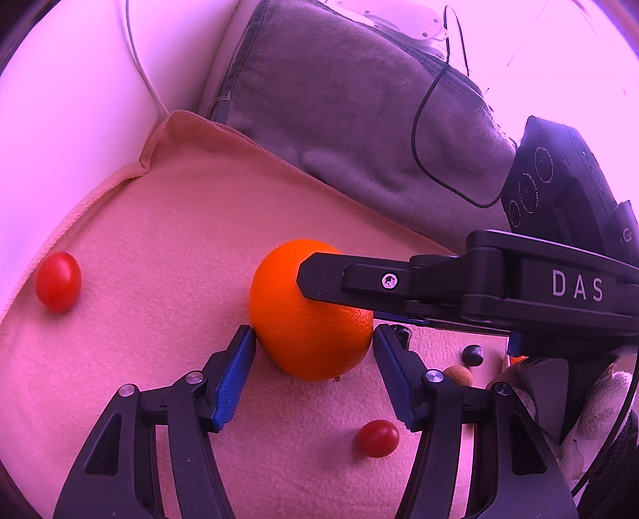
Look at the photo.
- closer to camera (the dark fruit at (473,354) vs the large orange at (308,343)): large orange
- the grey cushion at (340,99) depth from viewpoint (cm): 20.3
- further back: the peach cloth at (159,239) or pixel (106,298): peach cloth at (159,239)
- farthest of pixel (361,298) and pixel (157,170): pixel (157,170)
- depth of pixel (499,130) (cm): 19.8
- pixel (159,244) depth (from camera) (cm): 13.8
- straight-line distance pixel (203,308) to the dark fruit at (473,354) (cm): 23.9
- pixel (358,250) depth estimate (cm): 22.9
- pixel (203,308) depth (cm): 12.9
